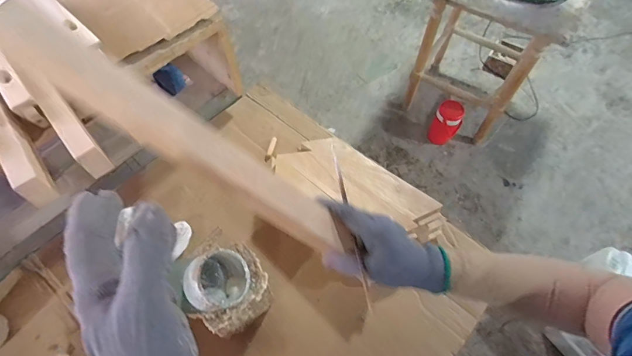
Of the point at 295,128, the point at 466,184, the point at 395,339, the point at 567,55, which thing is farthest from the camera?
the point at 567,55

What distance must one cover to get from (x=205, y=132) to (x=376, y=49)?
198.1 cm

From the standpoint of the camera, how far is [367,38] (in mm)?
2158

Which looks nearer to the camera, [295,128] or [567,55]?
[295,128]

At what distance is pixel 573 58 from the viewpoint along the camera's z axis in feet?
6.894

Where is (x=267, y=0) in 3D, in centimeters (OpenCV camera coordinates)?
(-31.7, -116.7, 235.0)

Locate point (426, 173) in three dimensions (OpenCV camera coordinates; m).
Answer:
(0.522, -0.024, 1.693)

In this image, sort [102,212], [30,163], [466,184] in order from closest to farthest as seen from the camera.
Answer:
[102,212]
[30,163]
[466,184]

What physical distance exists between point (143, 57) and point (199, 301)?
43.3 centimetres

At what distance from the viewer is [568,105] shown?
6.452 feet

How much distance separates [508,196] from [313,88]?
3.567 feet

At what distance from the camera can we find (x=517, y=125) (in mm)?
1846

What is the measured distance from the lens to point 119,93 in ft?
0.911

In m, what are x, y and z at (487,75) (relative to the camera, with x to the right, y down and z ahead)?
(0.947, -0.568, 1.980)

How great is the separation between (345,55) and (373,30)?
1.153 ft

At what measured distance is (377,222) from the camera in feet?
1.224

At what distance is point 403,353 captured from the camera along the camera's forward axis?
0.644 metres

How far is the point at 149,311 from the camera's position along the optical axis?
0.208 metres

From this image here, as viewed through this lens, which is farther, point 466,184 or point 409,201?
point 466,184

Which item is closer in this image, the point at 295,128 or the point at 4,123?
the point at 4,123

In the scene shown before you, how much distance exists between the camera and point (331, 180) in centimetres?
70.8

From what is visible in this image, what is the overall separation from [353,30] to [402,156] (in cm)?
96.3

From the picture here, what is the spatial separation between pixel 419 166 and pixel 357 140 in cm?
33.5
